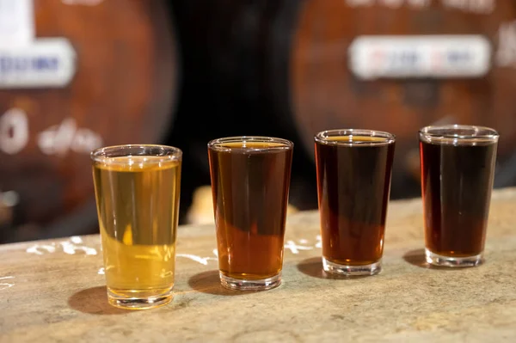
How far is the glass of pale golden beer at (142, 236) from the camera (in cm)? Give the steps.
Endpoints: (135, 144), (135, 309)
Real size ≈ 10.6 cm
Size in the image = 309 - 144 = 165 px
Focal length ≈ 1450 px
Distance from the camera = focal length · real size / size in the image = 1450 · 10.6 / 165 = 93.2 cm
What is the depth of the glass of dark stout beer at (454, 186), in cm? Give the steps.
Endpoints: (458, 124), (458, 266)
Real size ≈ 9.9 cm
Size in the image = 266 - 124 = 142 px
Distance from the camera = focal length · real size / size in the image = 1450 · 9.9 / 142 = 101.1 cm
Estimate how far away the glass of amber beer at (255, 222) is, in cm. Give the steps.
Endpoints: (250, 136), (250, 290)
Real size ≈ 10.2 cm
Size in the image = 290 - 136 = 154 px
Distance from the camera = focal length · real size / size in the image = 1450 · 10.2 / 154 = 96.0 cm
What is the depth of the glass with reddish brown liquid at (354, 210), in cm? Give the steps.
Endpoints: (354, 128), (354, 275)
Real size ≈ 10.0 cm
Size in the image = 275 - 128 = 147 px
Distance from the camera = focal length · real size / size in the image = 1450 · 10.0 / 147 = 98.6 cm
